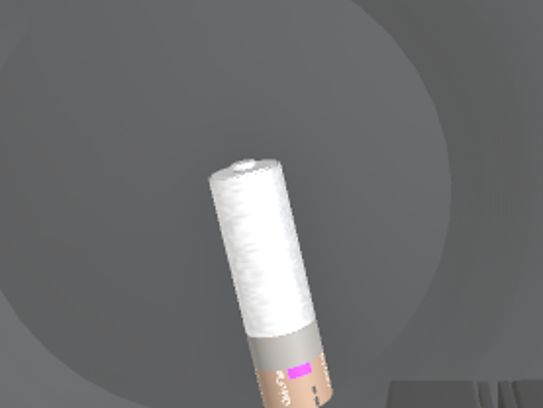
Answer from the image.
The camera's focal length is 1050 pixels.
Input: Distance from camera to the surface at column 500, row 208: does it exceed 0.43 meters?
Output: no
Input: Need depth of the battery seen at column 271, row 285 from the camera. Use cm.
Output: about 20.5 centimeters
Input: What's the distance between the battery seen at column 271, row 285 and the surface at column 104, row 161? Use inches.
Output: about 1.7 inches
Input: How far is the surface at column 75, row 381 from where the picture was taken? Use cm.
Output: about 22.7 centimeters
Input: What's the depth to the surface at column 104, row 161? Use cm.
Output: about 21.7 centimeters
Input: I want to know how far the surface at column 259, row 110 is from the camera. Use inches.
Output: about 8.4 inches
